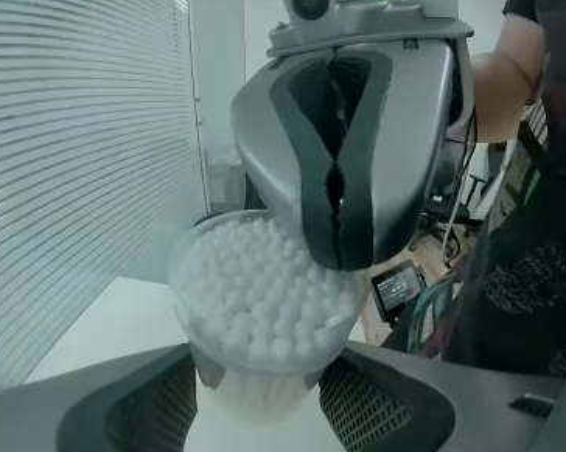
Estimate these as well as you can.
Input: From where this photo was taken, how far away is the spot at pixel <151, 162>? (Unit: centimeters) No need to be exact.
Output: 68 centimeters.
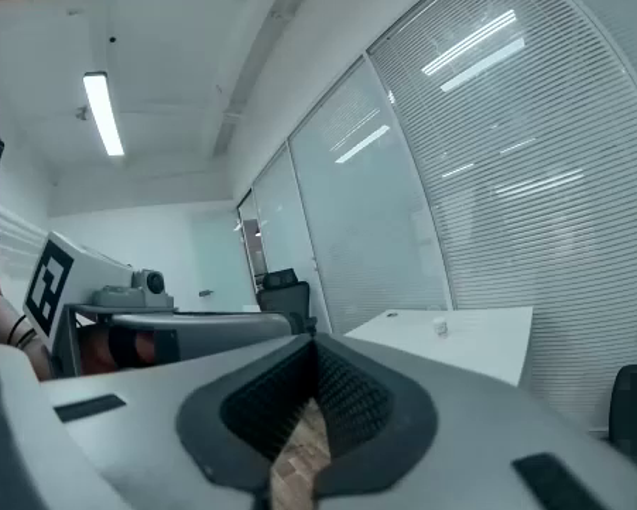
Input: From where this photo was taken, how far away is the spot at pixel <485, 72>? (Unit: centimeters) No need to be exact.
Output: 57 centimeters.
